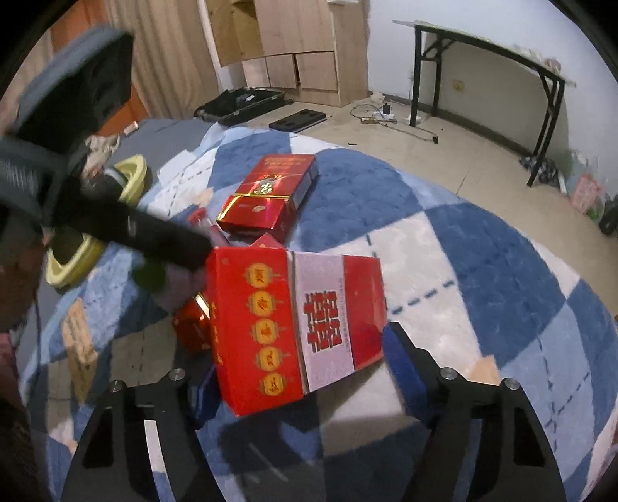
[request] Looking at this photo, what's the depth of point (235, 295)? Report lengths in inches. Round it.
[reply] Approx. 3 inches
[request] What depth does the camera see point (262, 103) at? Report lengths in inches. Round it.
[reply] Approx. 58 inches
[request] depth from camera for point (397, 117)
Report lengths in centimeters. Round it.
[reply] Approx. 129 centimeters
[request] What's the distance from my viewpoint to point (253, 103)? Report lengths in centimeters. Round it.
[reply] Approx. 145 centimeters
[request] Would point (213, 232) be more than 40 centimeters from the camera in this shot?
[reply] Nope
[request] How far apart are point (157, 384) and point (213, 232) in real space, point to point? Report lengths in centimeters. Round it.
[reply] Approx. 12 centimeters
